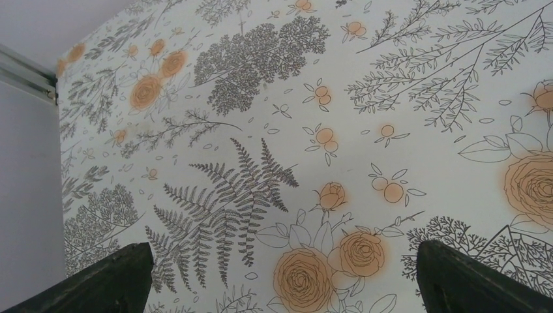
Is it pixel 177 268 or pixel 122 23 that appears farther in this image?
pixel 122 23

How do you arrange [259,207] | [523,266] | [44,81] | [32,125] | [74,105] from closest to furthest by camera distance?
1. [523,266]
2. [259,207]
3. [74,105]
4. [32,125]
5. [44,81]

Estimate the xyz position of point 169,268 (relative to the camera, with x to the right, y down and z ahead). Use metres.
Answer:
(-0.083, 0.087, 0.215)

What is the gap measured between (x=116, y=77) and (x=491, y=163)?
354 mm

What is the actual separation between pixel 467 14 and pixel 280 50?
140 millimetres

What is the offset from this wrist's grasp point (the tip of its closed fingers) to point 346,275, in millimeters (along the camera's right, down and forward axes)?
(40, 38, 76)

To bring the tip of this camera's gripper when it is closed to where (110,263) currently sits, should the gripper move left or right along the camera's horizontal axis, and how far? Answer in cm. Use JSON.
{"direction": "left", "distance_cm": 4.6}

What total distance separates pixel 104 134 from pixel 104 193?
0.066 m

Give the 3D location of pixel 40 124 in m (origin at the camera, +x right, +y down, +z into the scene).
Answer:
(-0.314, -0.041, 0.370)

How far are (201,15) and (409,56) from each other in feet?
0.702

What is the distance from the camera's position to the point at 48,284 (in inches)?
11.58

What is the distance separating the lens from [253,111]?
23.4cm

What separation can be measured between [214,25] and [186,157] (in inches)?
5.52

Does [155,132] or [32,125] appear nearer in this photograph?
[155,132]

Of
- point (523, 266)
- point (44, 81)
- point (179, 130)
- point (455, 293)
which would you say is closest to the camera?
point (455, 293)

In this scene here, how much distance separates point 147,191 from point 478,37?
0.280 metres

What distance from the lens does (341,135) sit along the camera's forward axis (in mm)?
201

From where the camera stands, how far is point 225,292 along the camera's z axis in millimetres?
194

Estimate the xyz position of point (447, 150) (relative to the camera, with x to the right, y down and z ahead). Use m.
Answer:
(0.105, -0.003, 0.173)

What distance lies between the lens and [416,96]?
19.0 centimetres

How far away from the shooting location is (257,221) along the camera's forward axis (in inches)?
7.98

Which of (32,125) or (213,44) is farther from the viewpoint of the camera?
(32,125)

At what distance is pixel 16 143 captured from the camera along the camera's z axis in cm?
33.1

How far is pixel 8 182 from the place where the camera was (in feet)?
1.010

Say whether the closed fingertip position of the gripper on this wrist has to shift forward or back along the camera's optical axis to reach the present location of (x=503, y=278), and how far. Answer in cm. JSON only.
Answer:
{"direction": "back", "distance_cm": 3.1}

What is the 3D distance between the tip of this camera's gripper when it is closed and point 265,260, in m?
0.104

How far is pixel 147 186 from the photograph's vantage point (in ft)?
0.817
